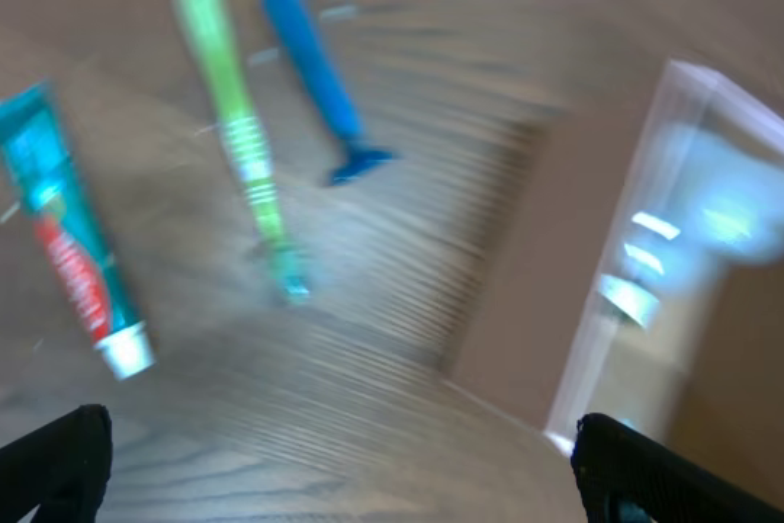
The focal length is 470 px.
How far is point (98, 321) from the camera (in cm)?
22.8
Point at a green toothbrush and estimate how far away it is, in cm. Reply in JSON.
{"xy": [237, 131], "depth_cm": 26.4}
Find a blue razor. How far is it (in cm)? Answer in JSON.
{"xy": [323, 87], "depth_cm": 27.7}
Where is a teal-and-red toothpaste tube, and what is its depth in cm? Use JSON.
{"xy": [66, 238], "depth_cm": 22.6}
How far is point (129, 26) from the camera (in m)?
0.25
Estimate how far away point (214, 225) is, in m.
0.26
